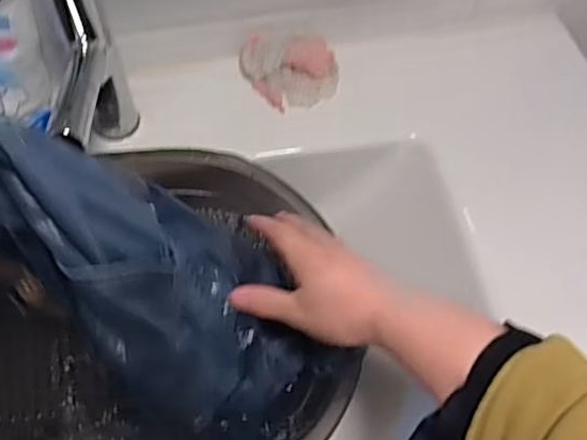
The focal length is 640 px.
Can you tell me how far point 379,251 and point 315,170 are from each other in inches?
4.14

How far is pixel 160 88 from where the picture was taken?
0.685 meters

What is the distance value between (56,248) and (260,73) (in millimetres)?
374

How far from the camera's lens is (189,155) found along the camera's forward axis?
61.0cm

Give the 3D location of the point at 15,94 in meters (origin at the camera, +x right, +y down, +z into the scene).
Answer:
(-0.268, -0.121, 0.596)

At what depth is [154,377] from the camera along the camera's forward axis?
38.9 centimetres

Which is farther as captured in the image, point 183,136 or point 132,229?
point 183,136

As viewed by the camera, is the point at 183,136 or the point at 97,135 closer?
the point at 97,135

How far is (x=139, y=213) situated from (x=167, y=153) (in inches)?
9.22

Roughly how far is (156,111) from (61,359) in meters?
0.281

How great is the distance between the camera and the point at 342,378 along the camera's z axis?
1.816ft

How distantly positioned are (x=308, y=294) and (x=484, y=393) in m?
0.135

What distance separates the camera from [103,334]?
379mm

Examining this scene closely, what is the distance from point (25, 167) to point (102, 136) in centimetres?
32.6

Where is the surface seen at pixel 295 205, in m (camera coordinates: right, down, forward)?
(0.002, -0.014, 0.625)

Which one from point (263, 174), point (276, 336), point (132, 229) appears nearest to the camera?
point (132, 229)

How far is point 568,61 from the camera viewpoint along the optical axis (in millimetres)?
682

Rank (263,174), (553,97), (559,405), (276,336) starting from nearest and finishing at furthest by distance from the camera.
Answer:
(559,405)
(276,336)
(263,174)
(553,97)

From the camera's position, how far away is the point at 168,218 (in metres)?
0.451

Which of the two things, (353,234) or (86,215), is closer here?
(86,215)

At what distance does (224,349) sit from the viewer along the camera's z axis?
440 mm

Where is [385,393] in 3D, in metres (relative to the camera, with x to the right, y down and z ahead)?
(0.083, 0.157, 0.589)

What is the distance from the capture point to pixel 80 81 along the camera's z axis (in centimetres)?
50.5
